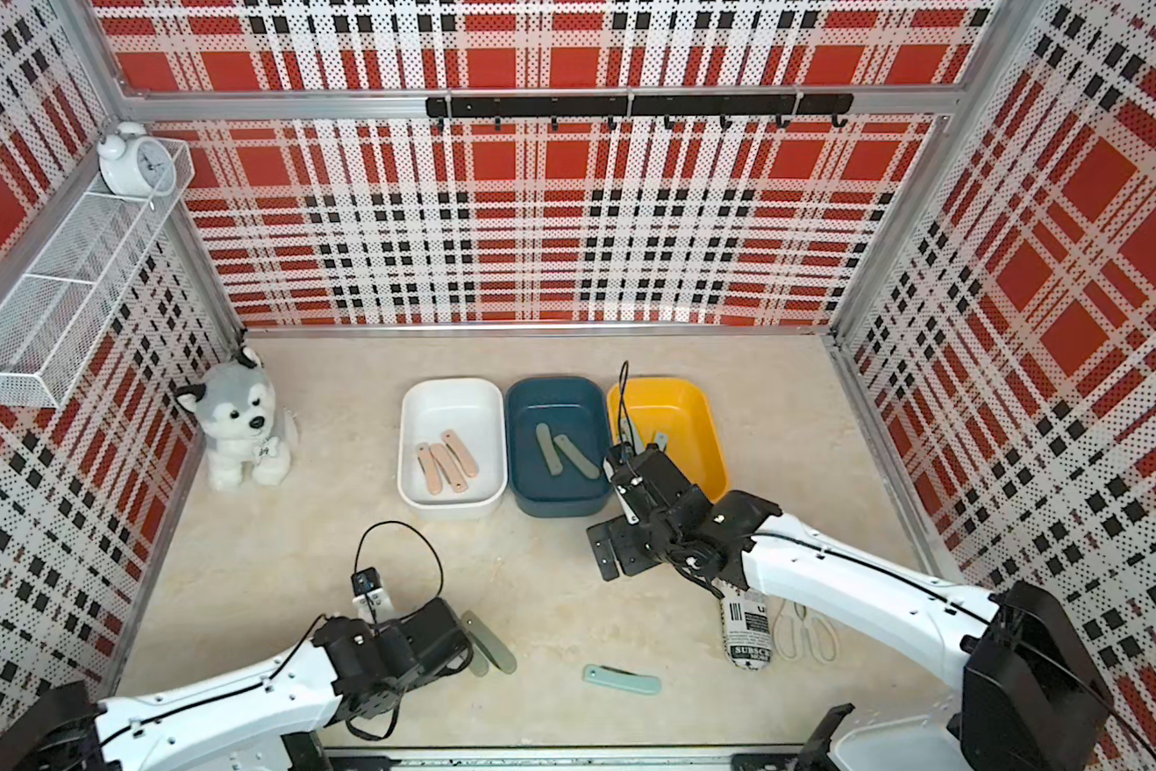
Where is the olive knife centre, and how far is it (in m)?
(544, 433), 1.076 m
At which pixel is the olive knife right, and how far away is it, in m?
(589, 469), 1.032 m
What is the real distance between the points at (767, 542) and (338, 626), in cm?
39.9
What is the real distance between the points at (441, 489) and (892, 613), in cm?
66.5
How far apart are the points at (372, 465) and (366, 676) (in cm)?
49.9
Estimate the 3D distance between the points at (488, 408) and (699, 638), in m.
0.474
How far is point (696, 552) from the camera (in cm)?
59.5
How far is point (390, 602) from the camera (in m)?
0.777
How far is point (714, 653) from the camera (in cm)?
85.4
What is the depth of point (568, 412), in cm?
109.1
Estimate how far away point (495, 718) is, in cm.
81.1
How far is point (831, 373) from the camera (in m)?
1.188
